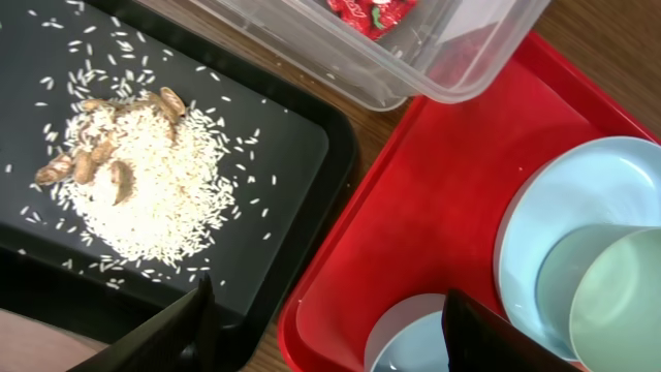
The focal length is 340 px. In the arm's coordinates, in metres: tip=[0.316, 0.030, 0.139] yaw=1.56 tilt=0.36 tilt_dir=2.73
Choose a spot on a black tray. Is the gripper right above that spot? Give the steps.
Black tray: pixel (65, 299)
Spot straight below the gripper: (300, 209)
Gap right in the picture: about -0.148 m
Gap up in the picture: about -0.052 m
Picture right, in the arm's axes = (cos(yaw), sin(yaw)) = (cos(1.56), sin(1.56)) = (0.011, 1.000)
Picture up, in the arm's axes = (-sin(yaw), cos(yaw)) = (-1.000, 0.011)
Move = gap right * picture right + gap up * picture up = -0.148 * (0.011, 1.000) + (-0.052) * (-1.000, 0.011) = (0.050, -0.149) m
Target = tip + move = (0.316, 0.030) + (0.050, -0.149) = (0.366, -0.119) m
Distance to move = sqrt(0.050^2 + (-0.149)^2) = 0.157 m
Lined up (within 0.02 m)? 0.157 >= 0.02, so no
